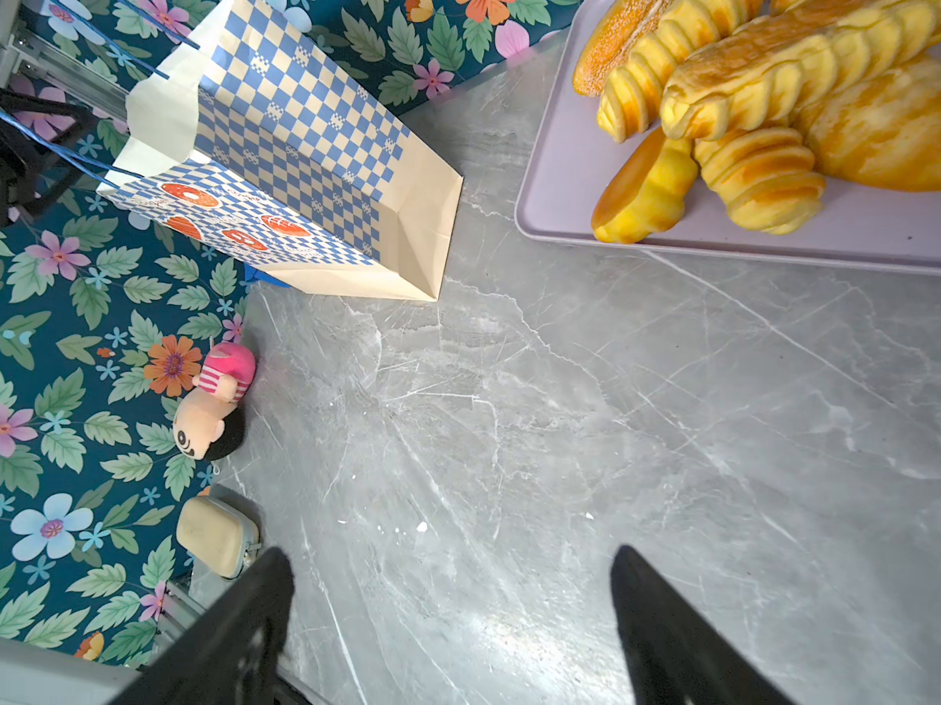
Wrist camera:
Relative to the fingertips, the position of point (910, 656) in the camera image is lower.
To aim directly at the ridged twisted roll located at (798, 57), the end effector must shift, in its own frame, up.
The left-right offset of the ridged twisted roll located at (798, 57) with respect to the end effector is 8 inches to the right.
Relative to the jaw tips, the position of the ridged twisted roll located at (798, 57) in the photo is higher.
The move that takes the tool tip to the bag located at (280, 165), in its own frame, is 5 inches to the left, 2 inches up and 12 inches forward.
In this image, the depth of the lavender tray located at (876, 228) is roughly 10 inches.
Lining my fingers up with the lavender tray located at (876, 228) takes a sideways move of 11 inches to the right.
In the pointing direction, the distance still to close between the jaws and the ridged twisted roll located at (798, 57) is 8 inches.
